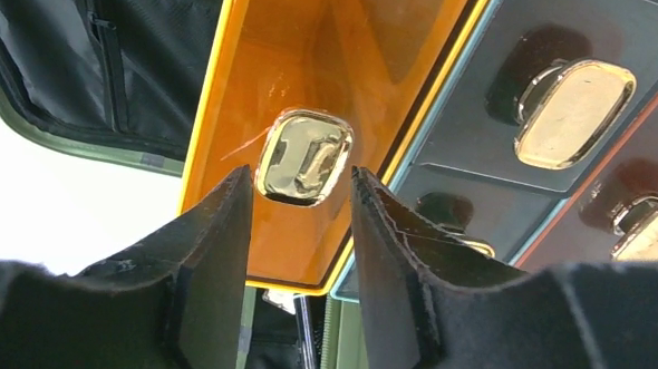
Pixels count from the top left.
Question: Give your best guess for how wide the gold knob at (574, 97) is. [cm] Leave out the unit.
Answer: 3.8

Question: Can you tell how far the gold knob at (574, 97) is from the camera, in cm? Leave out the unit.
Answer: 14.4

